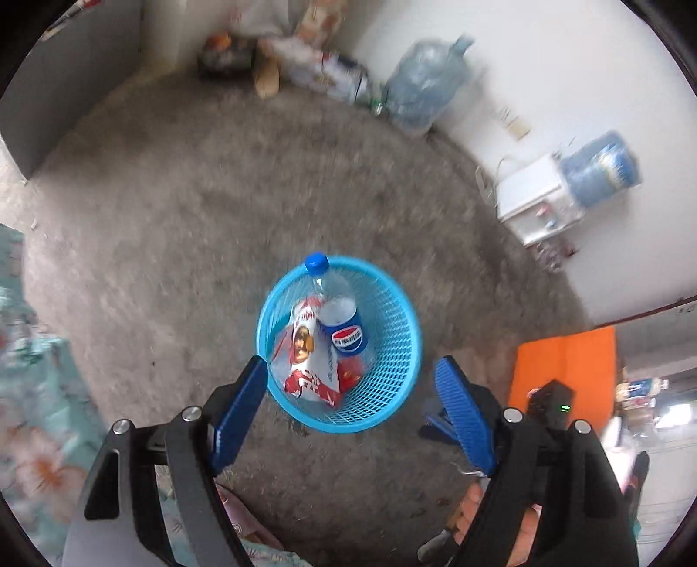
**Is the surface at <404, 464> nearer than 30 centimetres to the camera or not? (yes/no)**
No.

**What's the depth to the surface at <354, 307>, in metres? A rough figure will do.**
0.40 metres.

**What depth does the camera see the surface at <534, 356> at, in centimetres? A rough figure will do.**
82 centimetres.

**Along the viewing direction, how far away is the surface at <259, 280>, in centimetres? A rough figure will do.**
55 centimetres.

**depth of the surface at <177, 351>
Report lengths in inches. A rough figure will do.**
17 inches.

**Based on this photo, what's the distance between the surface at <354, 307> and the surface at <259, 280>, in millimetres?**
255 millimetres.

